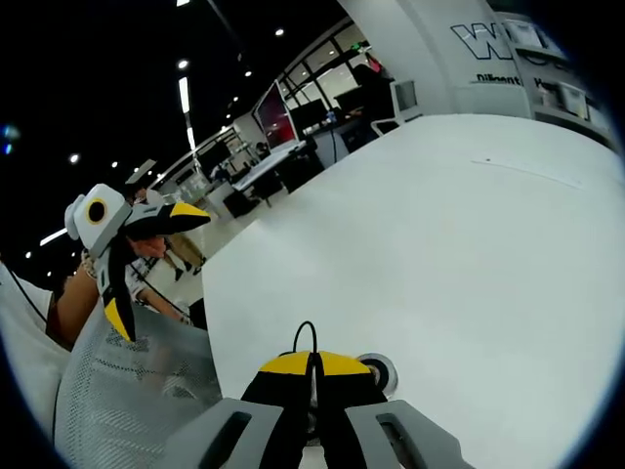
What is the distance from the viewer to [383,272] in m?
0.23

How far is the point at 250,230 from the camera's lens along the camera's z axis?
539mm

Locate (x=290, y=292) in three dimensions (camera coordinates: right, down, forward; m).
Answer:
(-0.033, 0.060, 0.274)

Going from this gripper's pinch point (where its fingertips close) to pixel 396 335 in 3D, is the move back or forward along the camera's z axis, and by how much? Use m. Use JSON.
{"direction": "forward", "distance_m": 0.038}

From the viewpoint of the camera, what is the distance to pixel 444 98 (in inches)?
45.87

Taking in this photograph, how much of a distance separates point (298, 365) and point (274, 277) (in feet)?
0.79

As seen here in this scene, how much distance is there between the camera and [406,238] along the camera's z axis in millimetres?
247

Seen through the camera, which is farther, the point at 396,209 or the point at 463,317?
the point at 396,209

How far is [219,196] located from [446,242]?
358.1cm

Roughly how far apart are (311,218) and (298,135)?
0.33 m

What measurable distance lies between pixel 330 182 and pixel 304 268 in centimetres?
31.9

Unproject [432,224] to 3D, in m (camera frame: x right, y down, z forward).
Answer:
(0.157, -0.032, 0.244)

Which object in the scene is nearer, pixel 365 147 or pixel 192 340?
pixel 192 340

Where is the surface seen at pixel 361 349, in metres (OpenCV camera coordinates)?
(0.043, 0.092, 0.169)

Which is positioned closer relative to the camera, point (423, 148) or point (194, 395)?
point (194, 395)

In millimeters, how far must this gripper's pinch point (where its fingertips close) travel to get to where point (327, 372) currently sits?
46

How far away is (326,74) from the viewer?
2646mm

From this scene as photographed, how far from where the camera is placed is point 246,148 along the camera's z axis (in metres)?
3.49

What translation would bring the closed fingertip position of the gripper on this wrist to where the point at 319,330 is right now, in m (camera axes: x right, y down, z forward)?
(0.001, 0.025, 0.081)

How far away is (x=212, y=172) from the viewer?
3.10 metres

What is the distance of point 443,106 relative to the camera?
4.022 feet

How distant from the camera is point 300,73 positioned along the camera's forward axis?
291.3 centimetres

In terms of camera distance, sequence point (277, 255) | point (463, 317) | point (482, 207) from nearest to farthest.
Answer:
point (463, 317) → point (482, 207) → point (277, 255)

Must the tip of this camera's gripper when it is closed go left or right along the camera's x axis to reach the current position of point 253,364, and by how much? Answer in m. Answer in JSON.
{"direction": "left", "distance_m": 0.075}

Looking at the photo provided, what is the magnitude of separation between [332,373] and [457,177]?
0.38 m

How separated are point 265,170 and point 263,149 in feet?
13.06

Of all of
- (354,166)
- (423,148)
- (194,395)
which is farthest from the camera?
(354,166)
